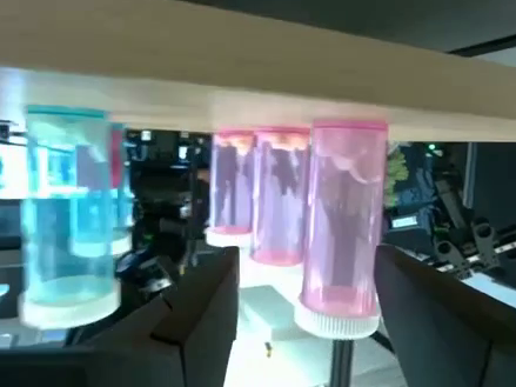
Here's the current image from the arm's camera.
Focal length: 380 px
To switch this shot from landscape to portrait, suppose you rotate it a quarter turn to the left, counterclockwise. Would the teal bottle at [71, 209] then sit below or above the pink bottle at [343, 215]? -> below
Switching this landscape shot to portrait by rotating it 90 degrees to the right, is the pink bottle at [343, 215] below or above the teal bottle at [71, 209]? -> below
